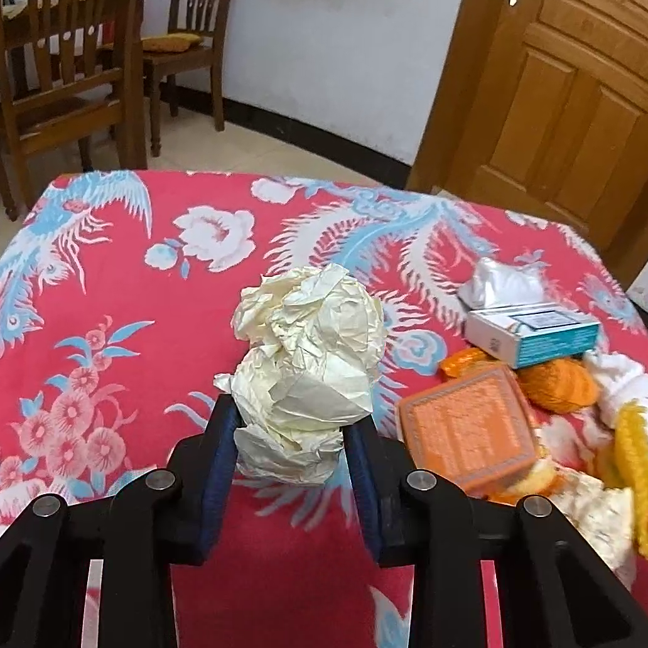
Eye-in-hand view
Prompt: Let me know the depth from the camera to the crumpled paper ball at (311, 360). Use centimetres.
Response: 10.3 cm or so.

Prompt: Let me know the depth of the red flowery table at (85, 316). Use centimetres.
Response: 20.4 cm or so.

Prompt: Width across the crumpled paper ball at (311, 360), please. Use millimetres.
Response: Roughly 39 mm.

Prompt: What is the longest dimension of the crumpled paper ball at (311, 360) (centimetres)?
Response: I'd guess 6.5 cm.

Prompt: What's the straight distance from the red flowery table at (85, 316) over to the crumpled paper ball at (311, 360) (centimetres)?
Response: I get 16.2 cm.

